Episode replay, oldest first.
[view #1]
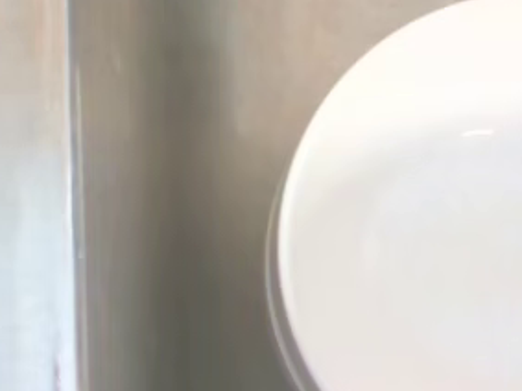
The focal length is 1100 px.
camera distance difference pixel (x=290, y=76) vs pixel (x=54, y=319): 7 in.
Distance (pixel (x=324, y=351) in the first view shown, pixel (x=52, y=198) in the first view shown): 4 in.
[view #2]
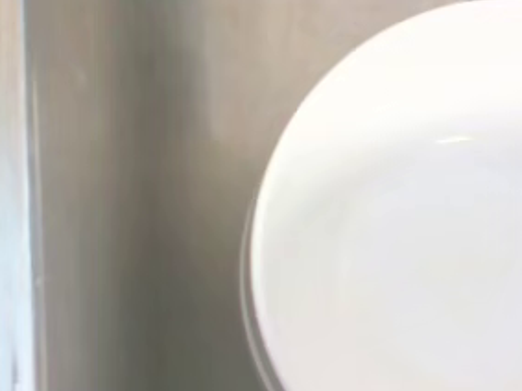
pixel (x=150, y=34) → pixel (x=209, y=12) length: 1 in.
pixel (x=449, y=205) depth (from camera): 13 in.
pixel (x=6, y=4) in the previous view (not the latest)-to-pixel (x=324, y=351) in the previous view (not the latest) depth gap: 3 in.
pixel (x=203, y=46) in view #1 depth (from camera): 17 in.
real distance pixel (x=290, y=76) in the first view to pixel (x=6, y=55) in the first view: 8 in.
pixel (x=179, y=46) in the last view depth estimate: 16 in.
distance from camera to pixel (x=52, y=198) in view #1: 10 in.
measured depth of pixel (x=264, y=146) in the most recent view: 17 in.
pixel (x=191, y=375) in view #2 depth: 16 in.
